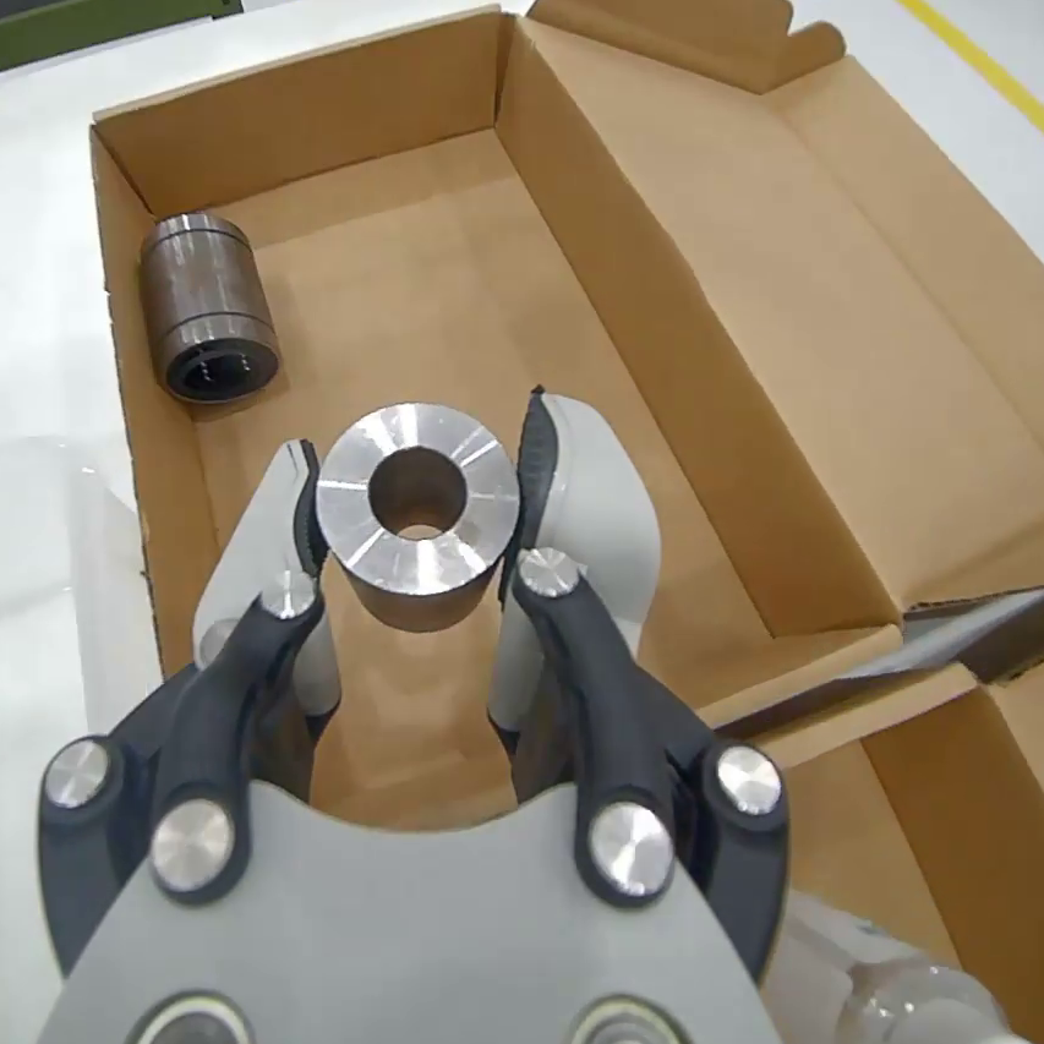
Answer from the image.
The horizontal direction the silver bushing must move in the image to reach the dark bearing is left.
Toward the dark bearing, the silver bushing must move in the image in this vertical direction: up.
Pushing the dark bearing to the silver bushing moves it, in depth from the camera, closer
